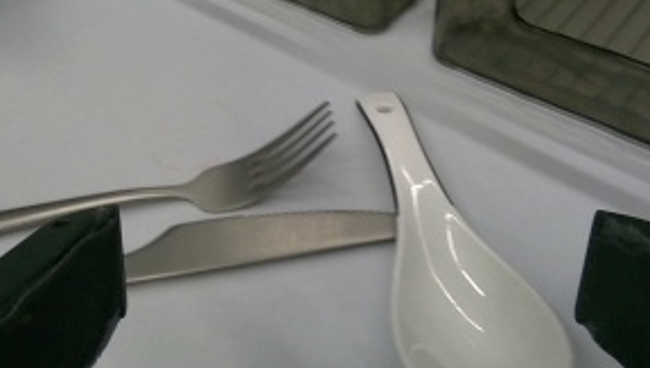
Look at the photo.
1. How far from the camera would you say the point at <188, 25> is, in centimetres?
roughly 25.6 cm
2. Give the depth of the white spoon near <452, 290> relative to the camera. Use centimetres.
roughly 14.1 cm
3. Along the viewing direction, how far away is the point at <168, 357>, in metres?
roughly 0.147 m
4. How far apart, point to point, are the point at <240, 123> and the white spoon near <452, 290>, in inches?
roughly 4.4 in
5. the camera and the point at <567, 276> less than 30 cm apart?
yes
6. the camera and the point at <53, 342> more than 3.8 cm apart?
yes
